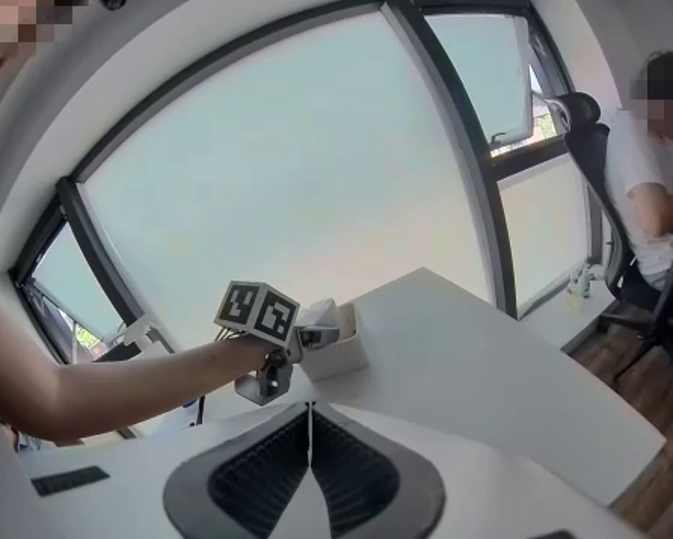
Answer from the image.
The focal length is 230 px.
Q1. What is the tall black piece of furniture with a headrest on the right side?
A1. An office chair

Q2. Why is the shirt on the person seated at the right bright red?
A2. The shirt on the person seated at the right is white, not red.

Q3. How far is the spot at pixel (454, 264) beyond the spot at pixel (222, 412) as seen from the camera?
A3. around 64.0 cm

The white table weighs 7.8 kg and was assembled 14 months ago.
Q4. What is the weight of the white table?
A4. 7.8 kg

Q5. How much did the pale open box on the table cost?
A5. Can't tell from the photo

Q6. Along the viewing direction, how far away is the spot at pixel (272, 215)?
A6. around 86.8 cm

